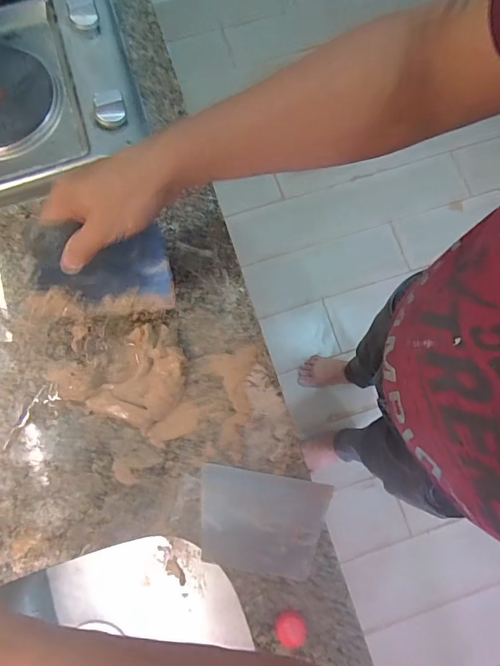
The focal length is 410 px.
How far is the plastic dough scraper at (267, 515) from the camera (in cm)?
44.5
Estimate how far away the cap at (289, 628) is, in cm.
41.9
